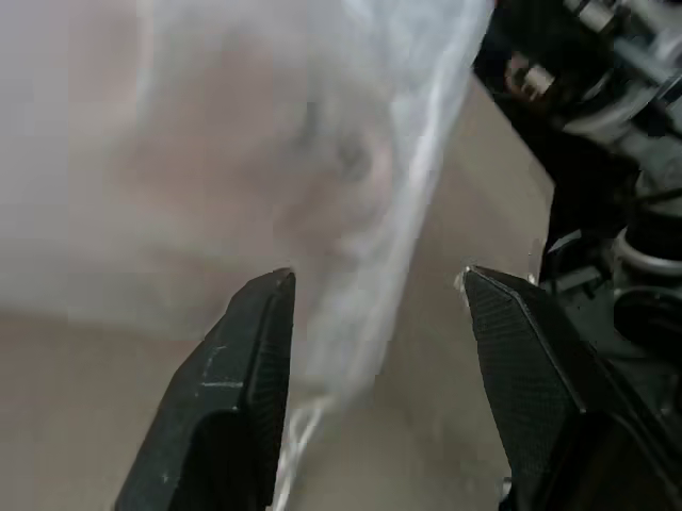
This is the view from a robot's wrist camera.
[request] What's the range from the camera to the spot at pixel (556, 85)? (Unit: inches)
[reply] 8 inches
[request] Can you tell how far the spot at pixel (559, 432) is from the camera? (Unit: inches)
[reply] 2 inches
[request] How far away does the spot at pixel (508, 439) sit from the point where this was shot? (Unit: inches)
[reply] 3 inches
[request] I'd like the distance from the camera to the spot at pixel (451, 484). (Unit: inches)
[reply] 9 inches
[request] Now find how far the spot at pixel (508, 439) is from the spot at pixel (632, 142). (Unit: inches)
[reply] 10 inches
